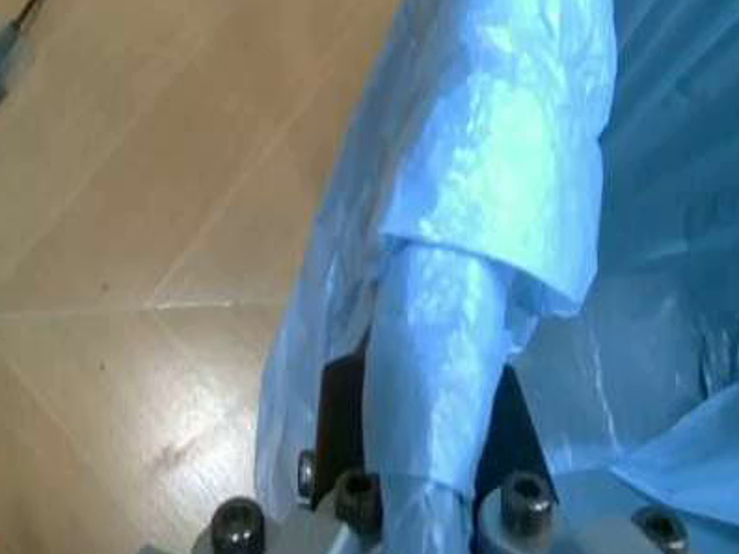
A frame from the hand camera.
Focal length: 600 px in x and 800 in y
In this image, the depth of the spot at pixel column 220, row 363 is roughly 28.0 inches.
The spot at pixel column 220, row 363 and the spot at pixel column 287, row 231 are 5.8 inches apart.
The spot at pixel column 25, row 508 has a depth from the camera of 25.6 inches.
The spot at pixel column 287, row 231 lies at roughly 29.8 inches from the camera.
